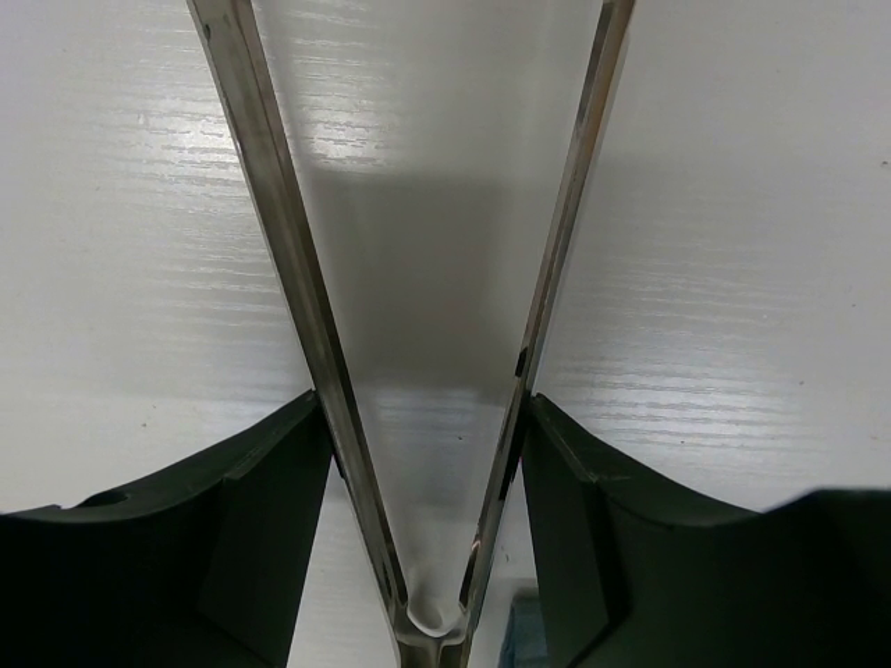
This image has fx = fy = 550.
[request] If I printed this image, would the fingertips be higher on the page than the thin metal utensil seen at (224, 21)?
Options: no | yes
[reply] no
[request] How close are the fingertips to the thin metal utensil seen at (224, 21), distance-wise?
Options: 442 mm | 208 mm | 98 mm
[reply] 98 mm
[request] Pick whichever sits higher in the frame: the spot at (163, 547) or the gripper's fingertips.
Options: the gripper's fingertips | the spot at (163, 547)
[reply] the gripper's fingertips
